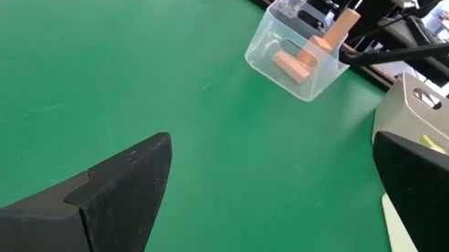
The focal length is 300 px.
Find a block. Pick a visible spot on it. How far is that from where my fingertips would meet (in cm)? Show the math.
Where the fingertips would meet: at (270, 149), depth ≈ 11.0 cm
Block: at (292, 67), depth ≈ 41.5 cm
Forward = object depth - fingertip depth = 41.5 - 11.0 = 30.5 cm
Right of the fingertips ≈ 5.9 cm
Down from the fingertips ≈ -6.2 cm
Total distance = √(forward² + right² + down²) = √(30.5² + 5.9² + (-6.2)²) = 31.7 cm
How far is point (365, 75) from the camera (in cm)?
66.0
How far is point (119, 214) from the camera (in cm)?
7.3
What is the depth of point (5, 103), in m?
0.21
